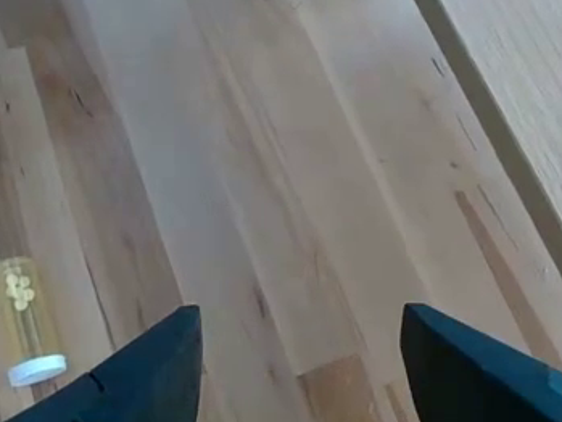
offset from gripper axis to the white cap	119 mm to the left, 97 mm down
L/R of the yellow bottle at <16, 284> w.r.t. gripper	Left
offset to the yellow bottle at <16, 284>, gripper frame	144 mm to the left, 69 mm down, 160 mm forward
